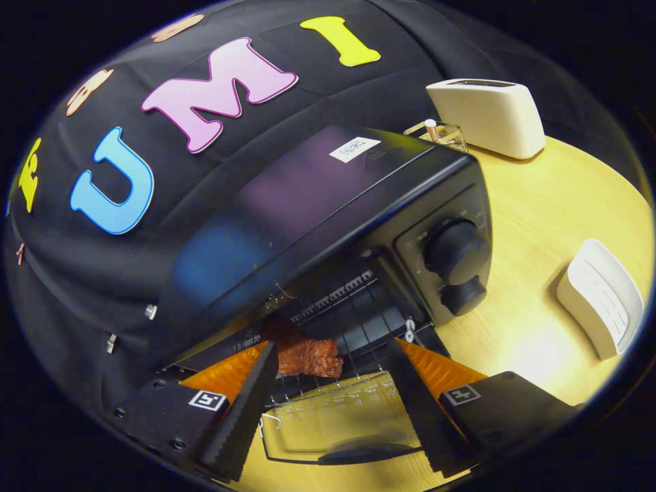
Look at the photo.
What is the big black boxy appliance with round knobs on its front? A toaster oven
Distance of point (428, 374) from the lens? Point (428, 374) sits about 3.4 in away.
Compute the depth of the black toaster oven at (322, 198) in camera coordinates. Somewhere near 4.8 in.
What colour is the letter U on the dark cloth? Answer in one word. Blue
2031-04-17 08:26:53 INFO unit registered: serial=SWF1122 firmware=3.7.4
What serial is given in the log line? SWF1122
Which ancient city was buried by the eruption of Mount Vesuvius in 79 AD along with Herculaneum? Pompeii
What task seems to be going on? The gripper is putting a piece of food into a toaster oven or taking it out.
